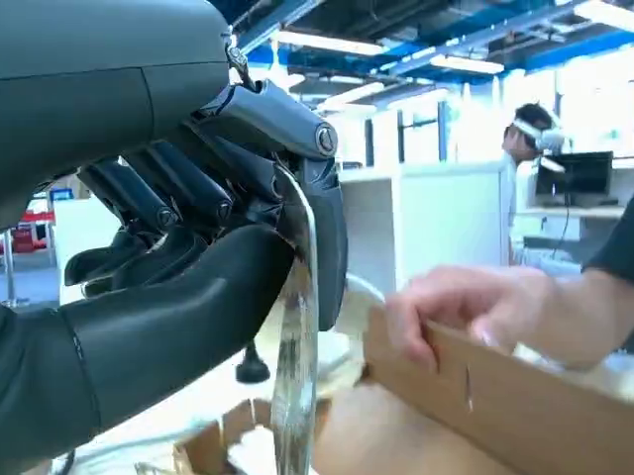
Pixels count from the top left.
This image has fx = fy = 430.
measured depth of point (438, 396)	27.4 centimeters
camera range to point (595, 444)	19.1 centimeters
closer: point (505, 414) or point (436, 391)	point (505, 414)
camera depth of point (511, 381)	22.6 centimeters
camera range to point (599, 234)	266.2 centimeters
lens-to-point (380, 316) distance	32.2 centimeters
